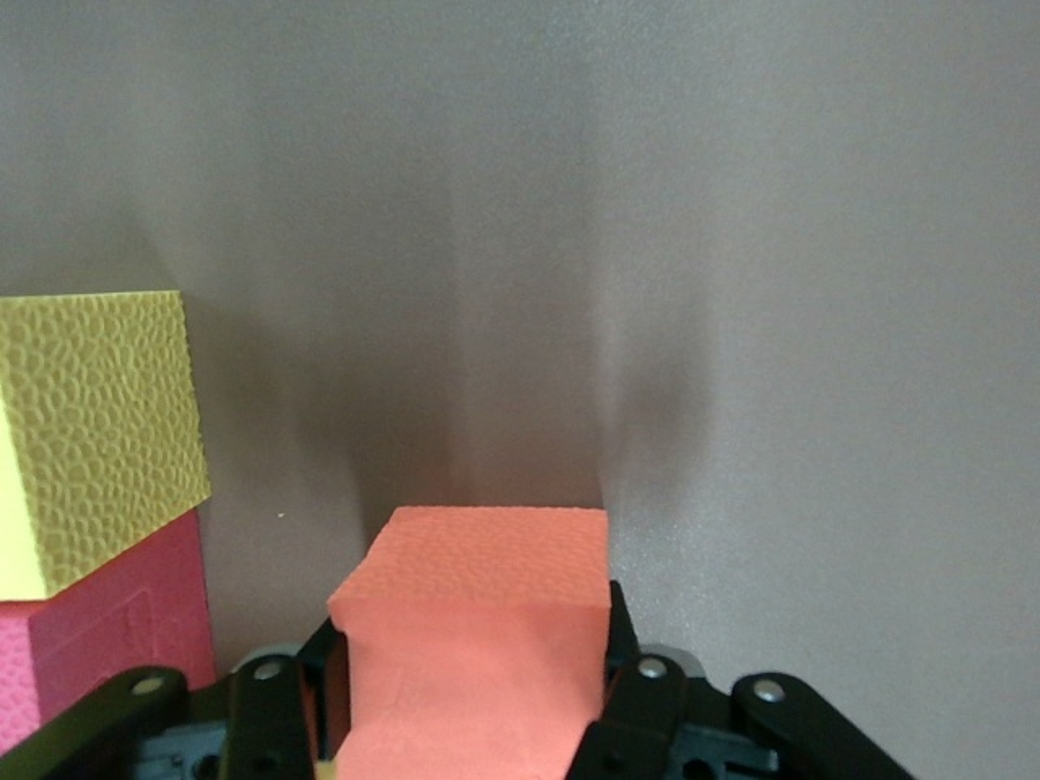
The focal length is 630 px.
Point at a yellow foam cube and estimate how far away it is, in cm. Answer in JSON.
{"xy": [103, 462], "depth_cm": 14.1}
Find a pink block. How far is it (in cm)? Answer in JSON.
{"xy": [472, 613], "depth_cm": 12.5}
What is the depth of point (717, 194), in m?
0.158
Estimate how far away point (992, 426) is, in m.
0.165
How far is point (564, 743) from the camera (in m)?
0.129
